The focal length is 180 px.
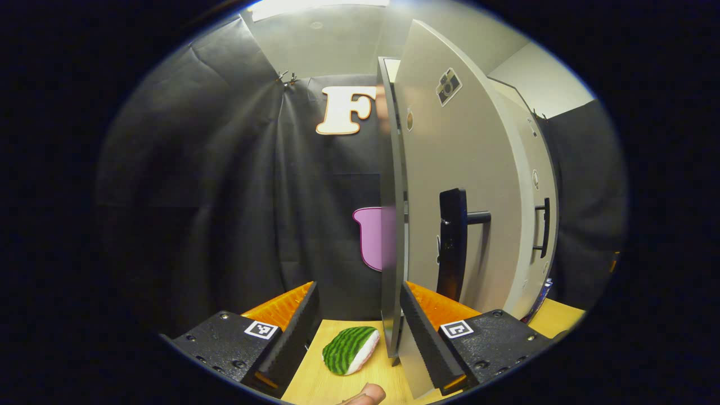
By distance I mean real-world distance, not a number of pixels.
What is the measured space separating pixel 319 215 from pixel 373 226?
210 mm

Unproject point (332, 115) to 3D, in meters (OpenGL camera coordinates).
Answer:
(-0.121, 0.434, -0.679)

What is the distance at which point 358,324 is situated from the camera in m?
0.649

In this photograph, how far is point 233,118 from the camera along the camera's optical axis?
15.34 inches

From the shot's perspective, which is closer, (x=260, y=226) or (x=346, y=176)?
(x=260, y=226)

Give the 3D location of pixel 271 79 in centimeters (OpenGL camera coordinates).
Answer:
(-40.2, 64.2, -54.5)

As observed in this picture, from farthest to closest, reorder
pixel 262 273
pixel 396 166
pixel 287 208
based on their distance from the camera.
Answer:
pixel 287 208
pixel 262 273
pixel 396 166

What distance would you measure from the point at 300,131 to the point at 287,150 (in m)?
0.108

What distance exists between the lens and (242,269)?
1.374 feet

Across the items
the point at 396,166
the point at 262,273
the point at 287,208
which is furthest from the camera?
the point at 287,208

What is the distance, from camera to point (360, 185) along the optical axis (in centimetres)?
68.1

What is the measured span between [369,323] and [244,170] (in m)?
0.868

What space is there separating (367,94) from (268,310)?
88.7 cm

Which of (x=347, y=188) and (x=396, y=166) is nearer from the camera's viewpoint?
(x=396, y=166)

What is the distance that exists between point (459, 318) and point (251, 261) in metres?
0.574

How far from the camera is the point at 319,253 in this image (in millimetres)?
672

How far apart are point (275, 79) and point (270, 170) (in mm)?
528

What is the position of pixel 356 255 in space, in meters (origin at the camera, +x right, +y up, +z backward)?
(-0.015, -0.226, -0.681)

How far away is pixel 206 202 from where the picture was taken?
12.41 inches

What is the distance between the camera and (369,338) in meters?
0.420

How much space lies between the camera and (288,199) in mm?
654

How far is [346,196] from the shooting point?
683 millimetres
